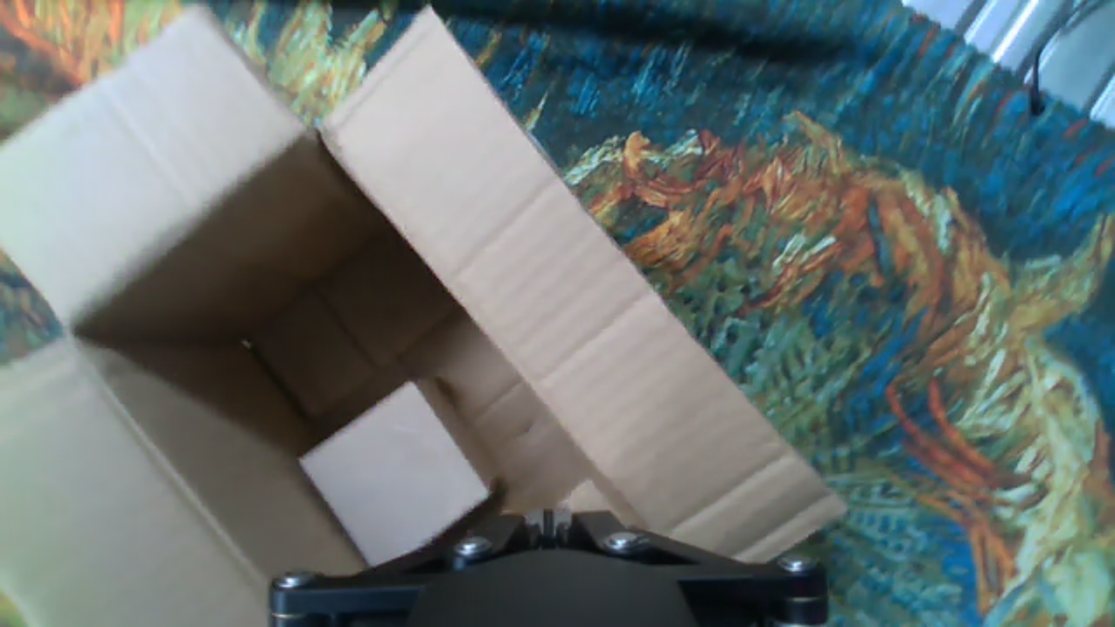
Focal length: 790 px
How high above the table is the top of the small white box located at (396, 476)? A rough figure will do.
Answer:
0.06 m
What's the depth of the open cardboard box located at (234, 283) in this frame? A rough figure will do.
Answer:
0.33 m
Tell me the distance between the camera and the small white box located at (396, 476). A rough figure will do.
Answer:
0.34 m
